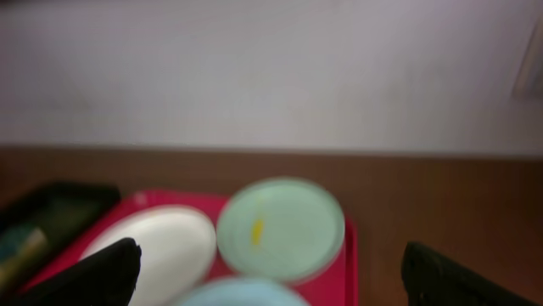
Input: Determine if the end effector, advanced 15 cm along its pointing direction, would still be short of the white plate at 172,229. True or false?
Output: True
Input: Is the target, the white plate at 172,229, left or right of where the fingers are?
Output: Left
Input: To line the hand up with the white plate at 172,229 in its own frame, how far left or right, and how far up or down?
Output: 15.8 cm left and 22.8 cm down
